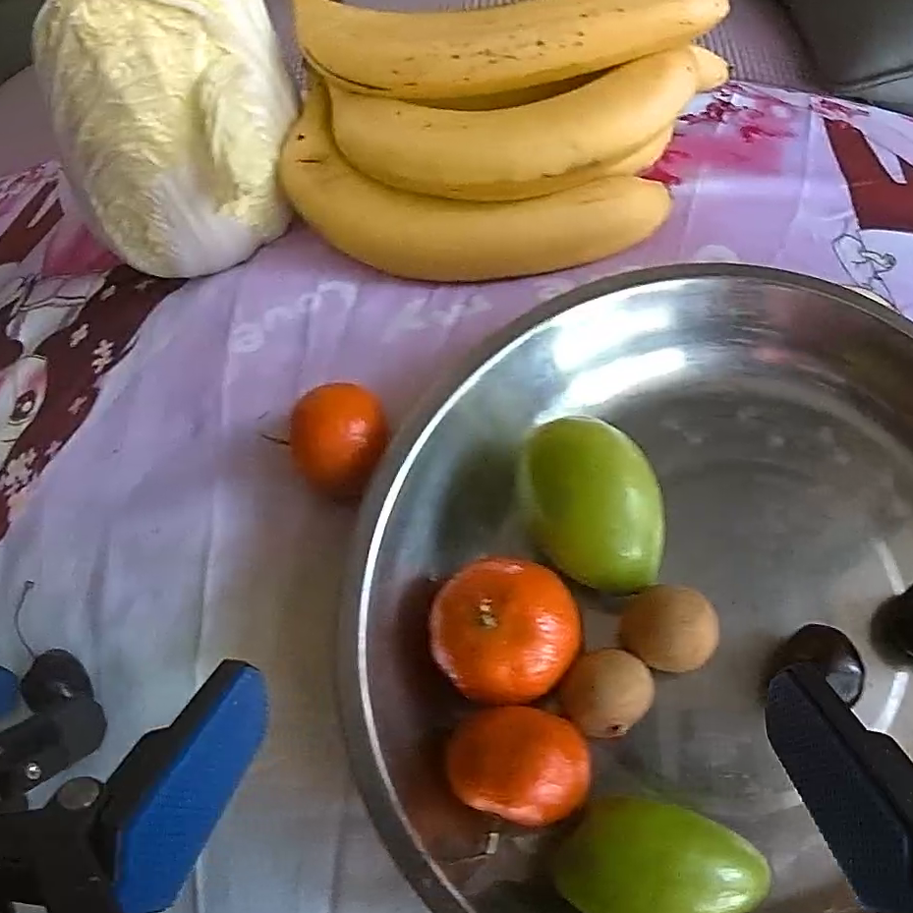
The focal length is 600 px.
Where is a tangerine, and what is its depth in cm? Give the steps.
Pixel: (502, 622)
Opposite edges: (429, 630), (581, 630)
Size in pixels = 581 - 429 = 152 px
Actual size ≈ 4.0 cm
Depth = focal length · actual size / size in pixels = 600 · 4.0 / 152 = 15.8 cm
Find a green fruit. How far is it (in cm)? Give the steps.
Pixel: (590, 493)
Opposite edges: (570, 418), (615, 593)
Size in pixels = √((615 - 570)² + (593 - 418)²) = 181 px
Actual size ≈ 5.1 cm
Depth = focal length · actual size / size in pixels = 600 · 5.1 / 181 = 16.9 cm
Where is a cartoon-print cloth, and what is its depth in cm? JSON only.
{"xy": [44, 458], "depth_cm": 22.5}
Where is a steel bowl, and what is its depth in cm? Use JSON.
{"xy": [830, 458], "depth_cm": 19.3}
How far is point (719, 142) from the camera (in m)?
0.28
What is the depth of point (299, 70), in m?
0.21
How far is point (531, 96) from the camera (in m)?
0.21
